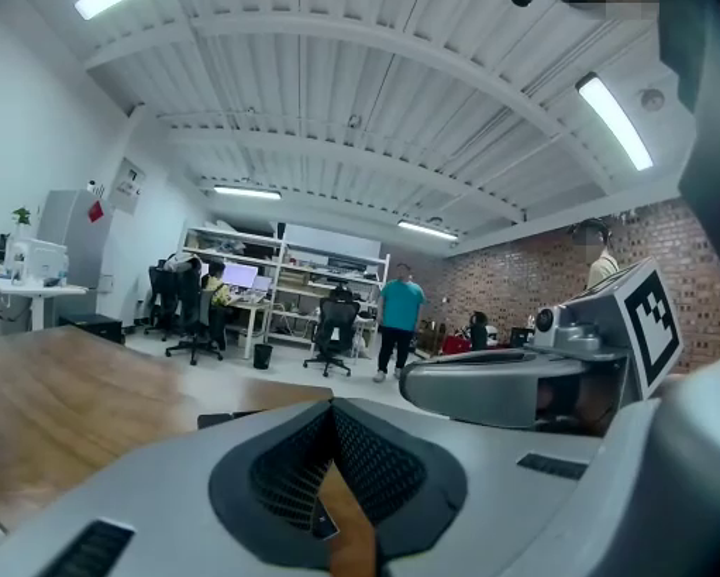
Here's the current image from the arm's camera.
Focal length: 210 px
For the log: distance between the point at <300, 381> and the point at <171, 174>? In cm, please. approx. 350.0 cm
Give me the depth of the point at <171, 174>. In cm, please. approx. 221.1 cm
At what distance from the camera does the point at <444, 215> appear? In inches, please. approx. 147.9 in
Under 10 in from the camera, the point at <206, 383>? no
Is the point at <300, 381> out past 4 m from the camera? no
